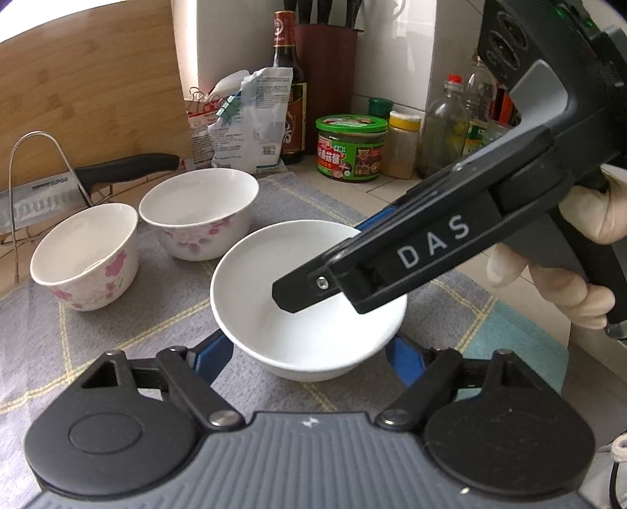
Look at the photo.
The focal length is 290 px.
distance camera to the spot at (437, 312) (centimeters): 21.5
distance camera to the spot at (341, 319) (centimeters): 18.2
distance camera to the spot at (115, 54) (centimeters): 22.3
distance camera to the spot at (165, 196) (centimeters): 26.2
